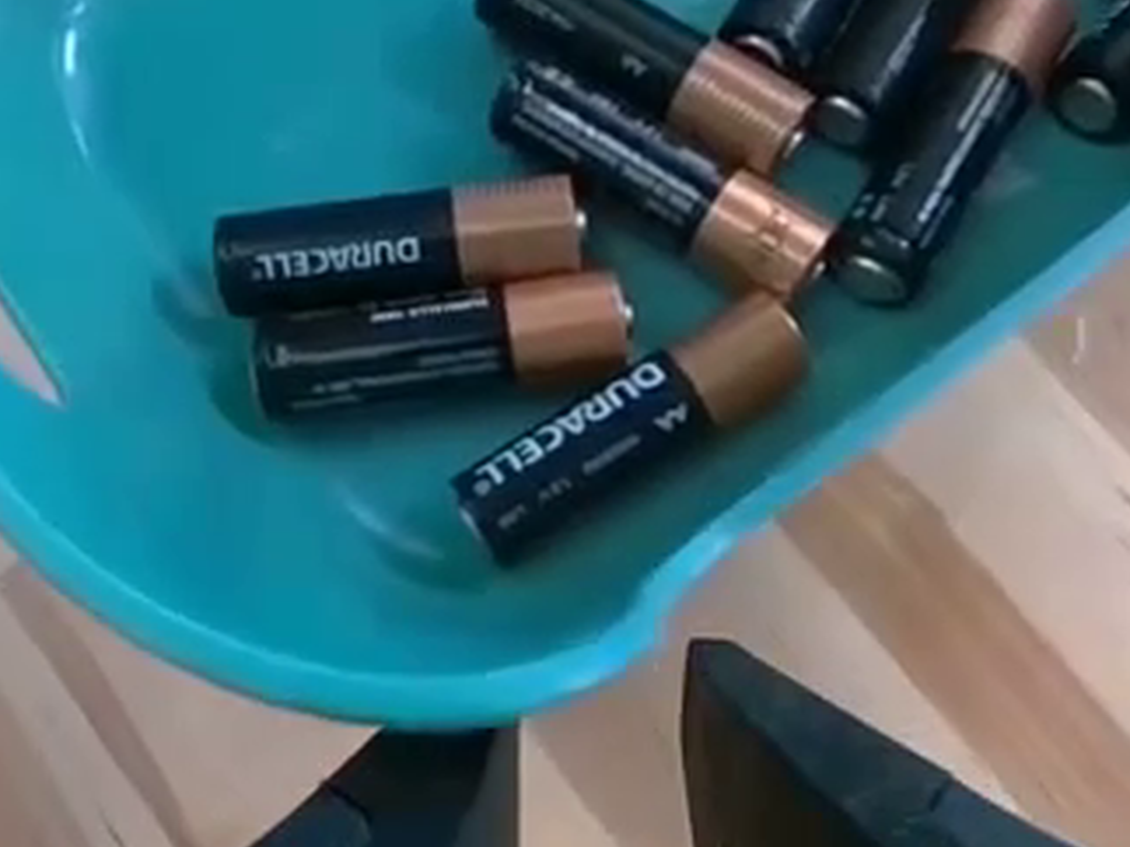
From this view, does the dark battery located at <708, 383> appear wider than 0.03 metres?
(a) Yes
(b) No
b

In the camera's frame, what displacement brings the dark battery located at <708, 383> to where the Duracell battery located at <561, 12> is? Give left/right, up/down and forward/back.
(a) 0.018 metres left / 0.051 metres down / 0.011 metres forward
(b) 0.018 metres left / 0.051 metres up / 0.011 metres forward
b

